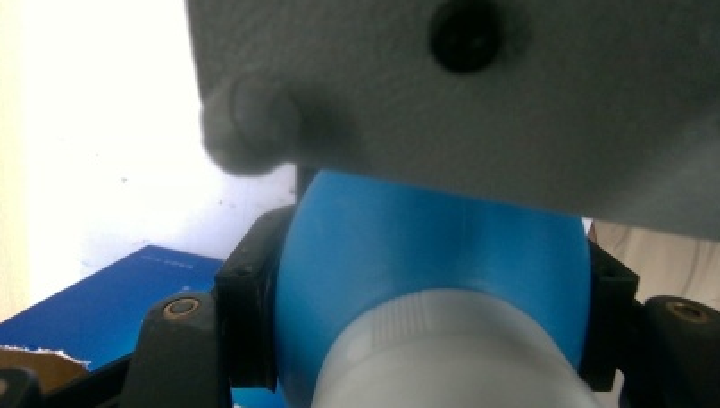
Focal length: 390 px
> At what distance from the camera does the grey plate at [477, 101] appear? A rough figure will do.
Around 45 mm
> How far is the point at [451, 271] from me, looking through this camera? A rough figure will do.
Around 68 mm
> What distance separates the grey plate at [477, 101] from the point at [572, 310]? A rough figure will do.
Around 52 mm
> Which of the point at [501, 348] and the point at [34, 195] is the camera farther from?
The point at [34, 195]
> Of the point at [45, 335] and the point at [679, 339], which is a longer way from the camera?
The point at [45, 335]
> Camera distance of the point at [572, 310]? A rough figure will do.
Around 74 mm
